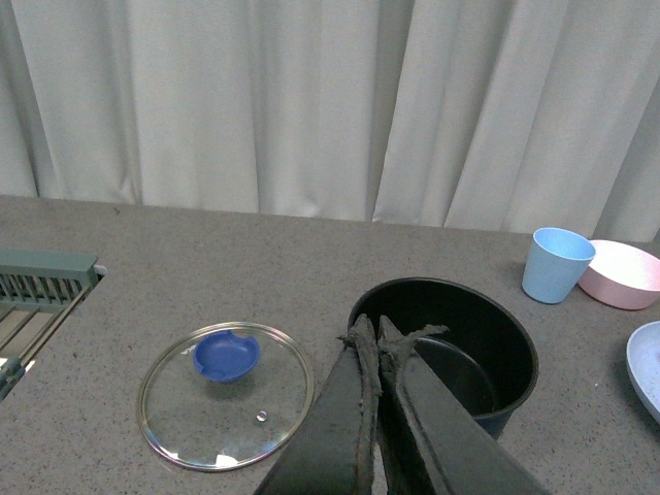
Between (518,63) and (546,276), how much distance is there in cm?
28.8

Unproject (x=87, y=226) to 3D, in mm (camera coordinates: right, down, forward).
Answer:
(-384, -45, 646)

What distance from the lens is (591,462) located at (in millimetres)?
364

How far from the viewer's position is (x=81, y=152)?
0.661 m

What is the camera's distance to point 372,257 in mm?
623

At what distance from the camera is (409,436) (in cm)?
7.0

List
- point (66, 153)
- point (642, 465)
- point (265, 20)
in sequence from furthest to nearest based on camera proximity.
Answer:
point (66, 153) → point (265, 20) → point (642, 465)

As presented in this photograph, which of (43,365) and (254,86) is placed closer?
(43,365)

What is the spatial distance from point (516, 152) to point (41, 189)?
80.1 cm

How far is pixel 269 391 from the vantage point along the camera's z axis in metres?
0.406

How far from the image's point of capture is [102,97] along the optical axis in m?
0.619

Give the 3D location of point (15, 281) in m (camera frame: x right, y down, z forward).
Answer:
(-0.444, 0.037, 0.576)

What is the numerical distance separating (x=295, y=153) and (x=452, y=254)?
294mm

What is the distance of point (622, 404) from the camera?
1.378 ft

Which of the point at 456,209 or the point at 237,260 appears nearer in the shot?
the point at 237,260

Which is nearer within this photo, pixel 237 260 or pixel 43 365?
pixel 43 365

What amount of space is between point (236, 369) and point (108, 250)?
349 mm

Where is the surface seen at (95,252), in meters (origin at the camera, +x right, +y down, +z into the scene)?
(-0.340, -0.004, 0.594)

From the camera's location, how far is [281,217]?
0.706 m

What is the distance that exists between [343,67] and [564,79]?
315 mm

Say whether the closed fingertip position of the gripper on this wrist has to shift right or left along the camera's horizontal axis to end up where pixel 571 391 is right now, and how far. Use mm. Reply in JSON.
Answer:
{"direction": "right", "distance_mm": 246}

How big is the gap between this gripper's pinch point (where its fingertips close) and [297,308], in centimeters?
42.0

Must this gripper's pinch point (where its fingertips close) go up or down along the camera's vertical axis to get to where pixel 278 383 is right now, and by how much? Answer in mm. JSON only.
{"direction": "down", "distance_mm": 111}

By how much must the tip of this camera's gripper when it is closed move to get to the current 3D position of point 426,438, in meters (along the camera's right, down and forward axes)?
(0.005, 0.010, -0.038)

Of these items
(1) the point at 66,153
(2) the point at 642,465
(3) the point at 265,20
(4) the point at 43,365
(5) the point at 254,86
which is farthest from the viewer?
(1) the point at 66,153

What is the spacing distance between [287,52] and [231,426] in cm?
48.1

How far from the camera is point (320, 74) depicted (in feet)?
1.900
